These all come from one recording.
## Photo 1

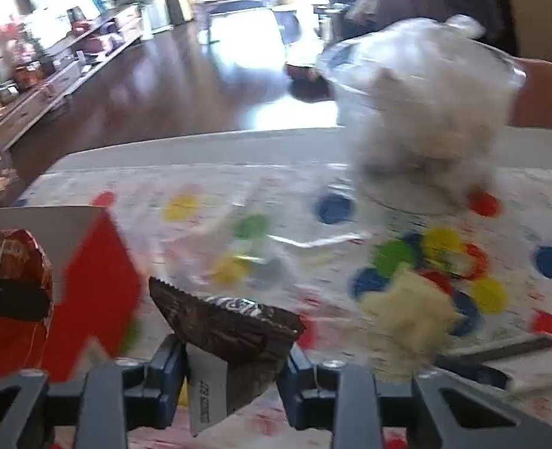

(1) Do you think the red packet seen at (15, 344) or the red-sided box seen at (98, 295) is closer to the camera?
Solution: The red packet.
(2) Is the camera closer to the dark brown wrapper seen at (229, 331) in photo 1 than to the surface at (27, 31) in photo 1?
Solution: Yep.
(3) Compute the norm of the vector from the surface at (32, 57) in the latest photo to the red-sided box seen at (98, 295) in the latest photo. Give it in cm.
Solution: 309.0 centimeters.
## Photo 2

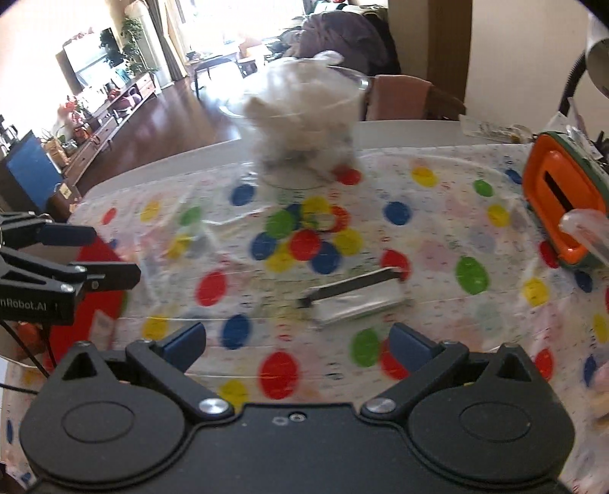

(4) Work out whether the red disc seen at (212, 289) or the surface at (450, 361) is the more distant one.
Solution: The red disc seen at (212, 289).
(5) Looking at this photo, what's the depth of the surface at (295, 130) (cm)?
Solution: 35.6 centimeters.
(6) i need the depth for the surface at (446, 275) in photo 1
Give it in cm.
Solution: 40.0 centimeters.
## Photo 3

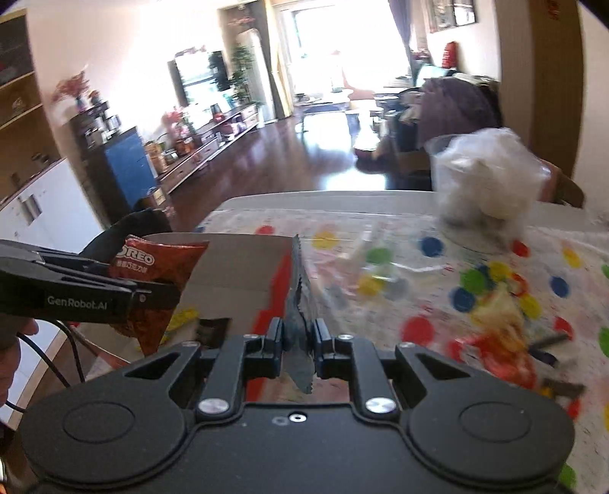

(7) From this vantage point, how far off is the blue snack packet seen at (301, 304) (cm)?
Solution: 12.6 centimeters.
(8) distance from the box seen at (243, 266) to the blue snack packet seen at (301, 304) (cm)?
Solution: 29.8 centimeters.
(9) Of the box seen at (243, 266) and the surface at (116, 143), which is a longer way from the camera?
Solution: The surface at (116, 143).
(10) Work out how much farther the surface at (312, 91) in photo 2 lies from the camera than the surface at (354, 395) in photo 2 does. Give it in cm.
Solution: 7.7 centimeters.
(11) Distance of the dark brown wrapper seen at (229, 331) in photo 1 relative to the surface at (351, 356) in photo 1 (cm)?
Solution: 25.6 centimeters.
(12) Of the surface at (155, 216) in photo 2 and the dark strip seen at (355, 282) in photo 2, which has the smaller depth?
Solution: The dark strip seen at (355, 282) in photo 2.
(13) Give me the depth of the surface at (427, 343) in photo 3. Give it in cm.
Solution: 31.8 centimeters.
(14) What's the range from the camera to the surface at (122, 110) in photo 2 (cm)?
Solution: 264.1 centimeters.
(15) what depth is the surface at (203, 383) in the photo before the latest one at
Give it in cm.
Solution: 28.4 centimeters.
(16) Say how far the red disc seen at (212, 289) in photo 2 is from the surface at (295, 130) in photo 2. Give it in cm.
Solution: 24.0 centimeters.
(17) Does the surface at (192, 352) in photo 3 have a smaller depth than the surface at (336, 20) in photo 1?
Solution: Yep.
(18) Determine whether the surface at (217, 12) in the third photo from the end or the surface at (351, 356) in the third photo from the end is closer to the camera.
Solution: The surface at (351, 356) in the third photo from the end.
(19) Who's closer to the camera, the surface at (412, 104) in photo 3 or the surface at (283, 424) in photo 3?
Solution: The surface at (283, 424) in photo 3.
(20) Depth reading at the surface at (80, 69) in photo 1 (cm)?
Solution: 303.7 centimeters.
